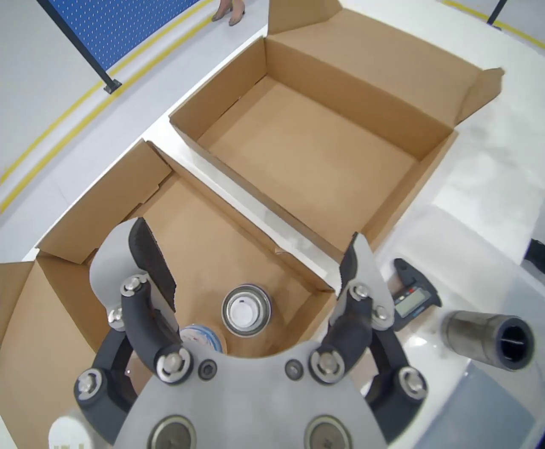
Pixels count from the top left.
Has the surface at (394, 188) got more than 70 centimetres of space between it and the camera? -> no
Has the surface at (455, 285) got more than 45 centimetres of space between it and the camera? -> no
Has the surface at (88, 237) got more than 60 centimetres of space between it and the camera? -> no
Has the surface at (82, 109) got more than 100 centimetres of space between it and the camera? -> yes
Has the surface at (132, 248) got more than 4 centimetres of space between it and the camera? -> yes
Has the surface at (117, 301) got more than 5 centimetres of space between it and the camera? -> yes
